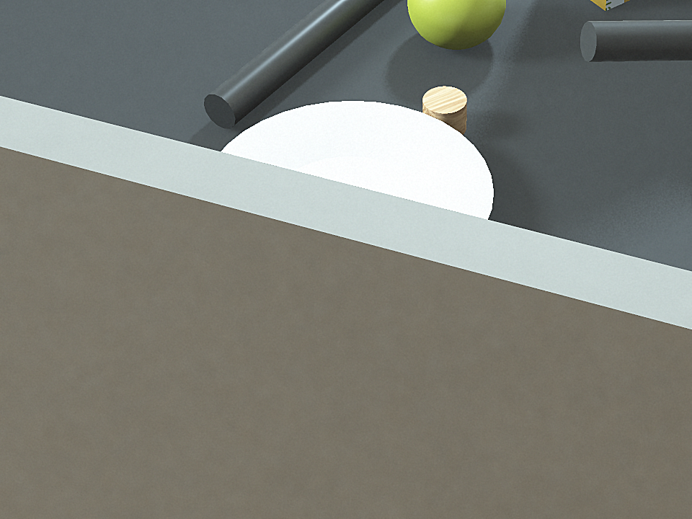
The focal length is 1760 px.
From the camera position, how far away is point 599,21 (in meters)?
0.95

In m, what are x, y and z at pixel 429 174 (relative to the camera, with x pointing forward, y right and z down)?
(1.042, 0.050, -0.050)

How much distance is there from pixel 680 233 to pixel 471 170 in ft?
0.41

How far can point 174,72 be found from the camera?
1137mm

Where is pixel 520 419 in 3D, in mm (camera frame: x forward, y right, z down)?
(477, 47, 43)

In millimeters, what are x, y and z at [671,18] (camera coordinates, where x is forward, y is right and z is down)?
(1161, 214, -159)

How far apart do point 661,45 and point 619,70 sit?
0.554ft

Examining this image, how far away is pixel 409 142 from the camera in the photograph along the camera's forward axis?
1059 millimetres

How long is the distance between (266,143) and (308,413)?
0.56 metres

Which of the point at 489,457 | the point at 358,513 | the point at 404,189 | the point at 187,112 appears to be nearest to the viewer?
the point at 489,457

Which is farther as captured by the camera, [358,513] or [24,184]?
[358,513]

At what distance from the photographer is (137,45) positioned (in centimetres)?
116.0

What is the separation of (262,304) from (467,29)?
648mm

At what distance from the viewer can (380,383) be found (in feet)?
1.61

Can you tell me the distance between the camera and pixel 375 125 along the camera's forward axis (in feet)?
3.51

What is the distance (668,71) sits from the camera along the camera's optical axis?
111.9cm

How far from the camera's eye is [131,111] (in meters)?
1.11

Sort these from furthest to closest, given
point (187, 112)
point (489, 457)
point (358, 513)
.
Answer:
point (187, 112) → point (358, 513) → point (489, 457)

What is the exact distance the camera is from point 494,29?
3.696 ft

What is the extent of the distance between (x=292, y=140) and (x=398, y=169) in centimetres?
6.7

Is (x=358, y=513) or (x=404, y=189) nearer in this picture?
(x=358, y=513)

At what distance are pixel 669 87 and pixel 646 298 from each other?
69.1 cm

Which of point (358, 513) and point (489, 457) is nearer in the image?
point (489, 457)
